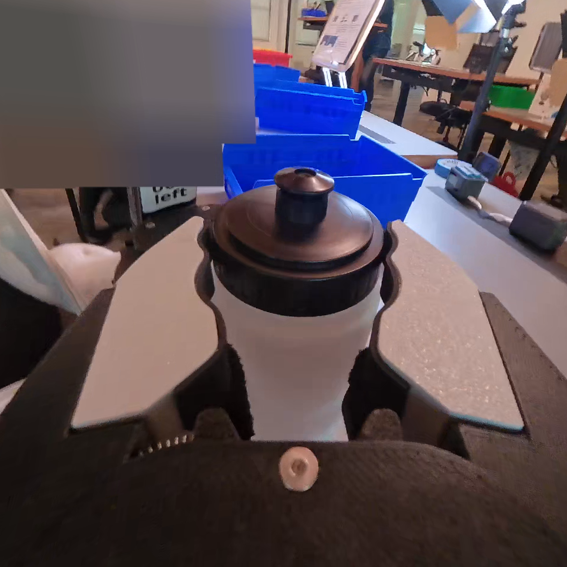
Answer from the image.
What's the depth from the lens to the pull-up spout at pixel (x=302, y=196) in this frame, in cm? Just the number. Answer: 11.2
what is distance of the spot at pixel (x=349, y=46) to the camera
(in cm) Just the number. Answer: 91.7
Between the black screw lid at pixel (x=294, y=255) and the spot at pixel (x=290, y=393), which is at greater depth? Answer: spot at pixel (x=290, y=393)
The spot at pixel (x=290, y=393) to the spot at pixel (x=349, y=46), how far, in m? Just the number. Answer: 1.053
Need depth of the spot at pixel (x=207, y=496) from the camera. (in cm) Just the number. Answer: 5.2
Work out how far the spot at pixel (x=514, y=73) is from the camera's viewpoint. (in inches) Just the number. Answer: 152.7
